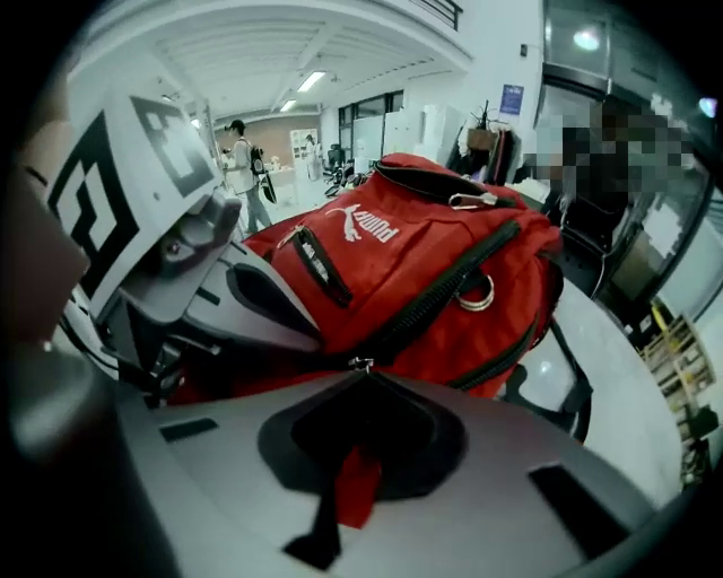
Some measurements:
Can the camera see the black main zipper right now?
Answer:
yes
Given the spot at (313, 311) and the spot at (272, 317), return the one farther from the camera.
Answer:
the spot at (313, 311)
